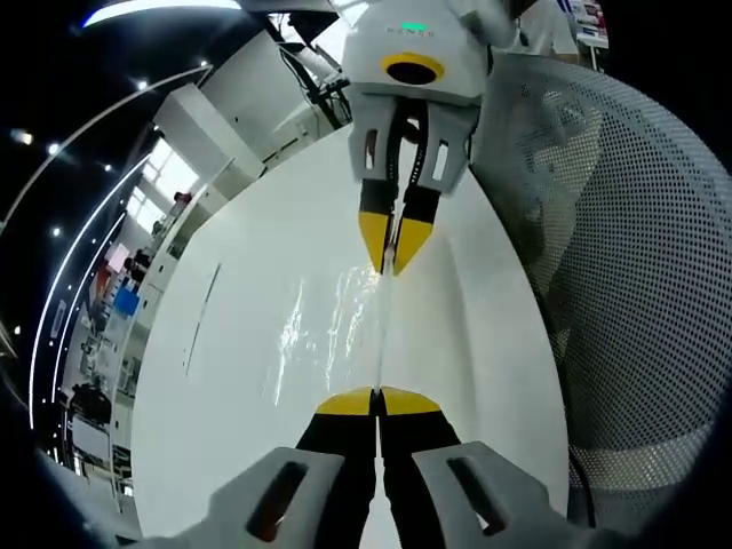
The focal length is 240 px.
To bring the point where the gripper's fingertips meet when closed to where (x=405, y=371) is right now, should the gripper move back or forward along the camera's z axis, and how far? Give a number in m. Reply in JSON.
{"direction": "forward", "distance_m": 0.069}

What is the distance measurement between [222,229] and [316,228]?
52.5 cm

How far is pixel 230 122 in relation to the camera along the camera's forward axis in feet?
10.301

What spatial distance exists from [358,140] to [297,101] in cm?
419.9

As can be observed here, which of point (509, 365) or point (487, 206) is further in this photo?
point (487, 206)

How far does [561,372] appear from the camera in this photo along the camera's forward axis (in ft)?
0.455

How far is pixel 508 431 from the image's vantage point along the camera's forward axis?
0.127m

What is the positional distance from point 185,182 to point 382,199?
16.019 ft

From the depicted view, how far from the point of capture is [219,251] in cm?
59.6

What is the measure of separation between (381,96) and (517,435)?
0.248 meters

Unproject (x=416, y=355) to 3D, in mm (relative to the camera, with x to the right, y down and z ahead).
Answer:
(38, 68, 196)

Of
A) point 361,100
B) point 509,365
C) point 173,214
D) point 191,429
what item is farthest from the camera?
point 173,214

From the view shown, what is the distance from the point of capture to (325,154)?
0.580 m

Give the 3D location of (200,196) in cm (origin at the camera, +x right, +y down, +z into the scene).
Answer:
(-198.0, -91.9, 217.1)

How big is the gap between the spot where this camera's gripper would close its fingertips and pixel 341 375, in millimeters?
108

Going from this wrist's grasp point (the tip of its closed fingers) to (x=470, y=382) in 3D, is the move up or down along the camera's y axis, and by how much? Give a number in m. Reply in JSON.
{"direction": "down", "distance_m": 0.032}

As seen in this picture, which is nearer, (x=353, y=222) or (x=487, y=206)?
(x=487, y=206)

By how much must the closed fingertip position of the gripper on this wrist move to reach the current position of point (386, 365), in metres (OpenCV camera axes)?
(0.015, 0.029, 0.080)

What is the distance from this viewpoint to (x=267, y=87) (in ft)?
9.090

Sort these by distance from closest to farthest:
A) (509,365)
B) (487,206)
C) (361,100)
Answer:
(361,100) < (509,365) < (487,206)

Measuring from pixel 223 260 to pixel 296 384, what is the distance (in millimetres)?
448

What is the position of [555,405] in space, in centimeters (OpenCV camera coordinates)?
(13.3, 9.4, 11.8)

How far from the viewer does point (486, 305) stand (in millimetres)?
189

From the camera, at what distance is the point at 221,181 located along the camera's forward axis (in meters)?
2.613

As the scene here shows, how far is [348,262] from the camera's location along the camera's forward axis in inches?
11.79

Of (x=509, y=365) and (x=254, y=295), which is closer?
(x=509, y=365)

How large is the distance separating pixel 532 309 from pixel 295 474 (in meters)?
0.196
